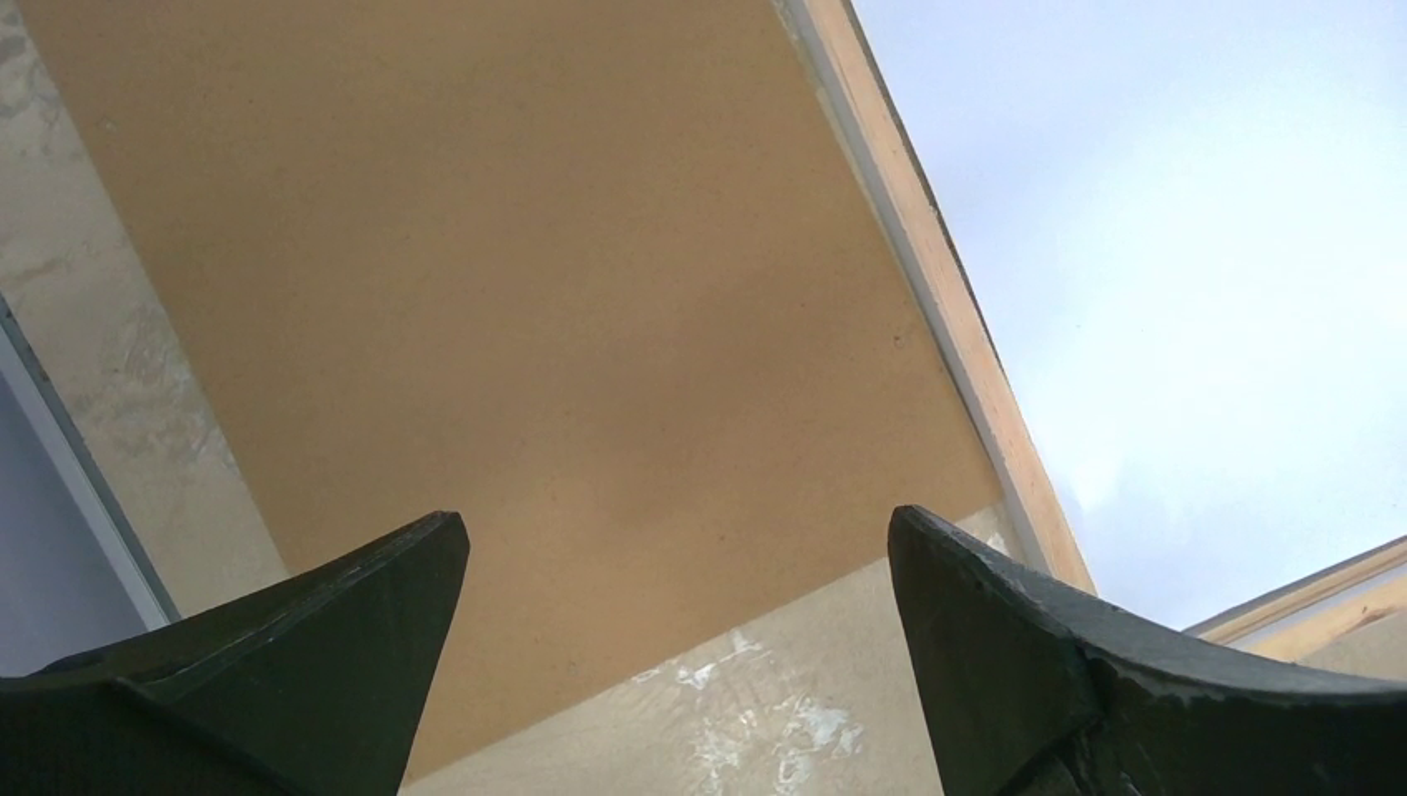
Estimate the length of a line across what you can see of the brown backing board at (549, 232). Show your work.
True span ~ 30.3 cm
Edge pixels: (210, 395), (819, 104)
Span in pixels = sqrt((819 - 210)**2 + (395 - 104)**2) = 675 px
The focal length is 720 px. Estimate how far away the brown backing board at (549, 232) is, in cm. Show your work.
Distance from the camera = focal length * true span / span in pixels = 720 * 30.3 / 675 = 32.3 cm
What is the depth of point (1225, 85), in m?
0.328
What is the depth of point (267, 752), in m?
0.081
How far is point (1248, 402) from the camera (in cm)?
32.7
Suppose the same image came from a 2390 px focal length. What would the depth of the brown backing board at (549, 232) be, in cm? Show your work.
Distance from the camera = focal length * true span / span in pixels = 2390 * 30.3 / 675 = 107.3 cm
